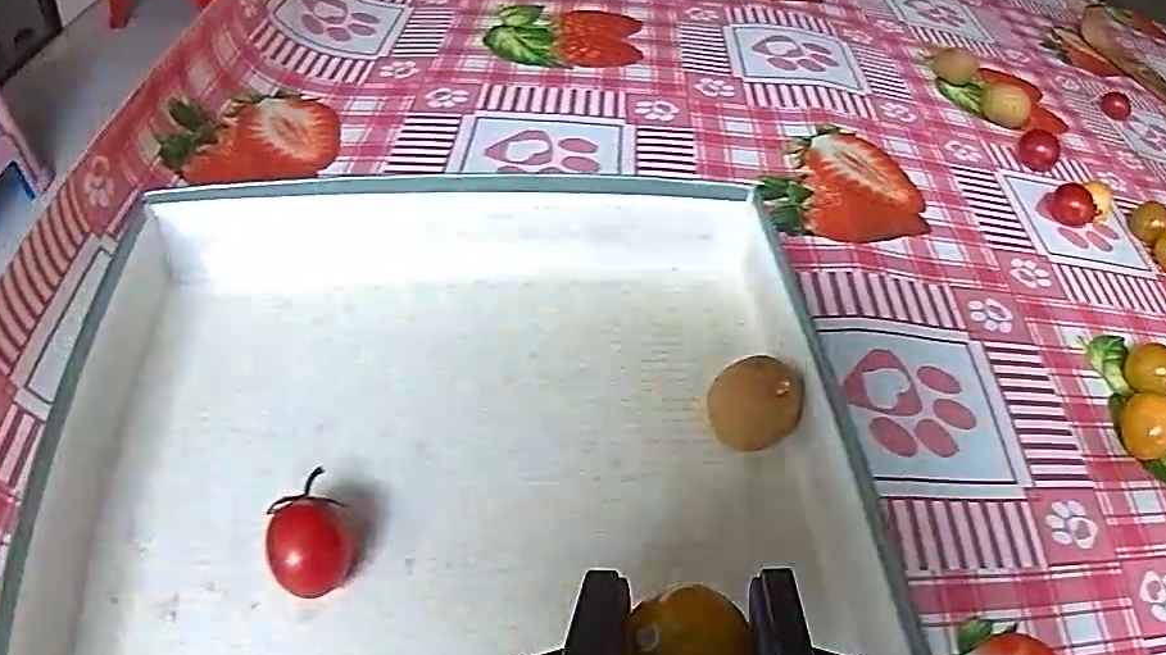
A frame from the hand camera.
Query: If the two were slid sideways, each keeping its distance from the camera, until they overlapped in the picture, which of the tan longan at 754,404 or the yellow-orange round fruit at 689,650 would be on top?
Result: the yellow-orange round fruit
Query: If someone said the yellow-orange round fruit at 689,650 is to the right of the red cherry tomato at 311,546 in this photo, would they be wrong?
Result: no
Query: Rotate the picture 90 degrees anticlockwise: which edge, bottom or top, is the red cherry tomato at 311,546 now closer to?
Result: bottom
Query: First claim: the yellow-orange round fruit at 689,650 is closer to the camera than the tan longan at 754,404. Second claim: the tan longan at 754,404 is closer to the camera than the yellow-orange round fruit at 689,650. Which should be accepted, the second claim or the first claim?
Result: the first claim
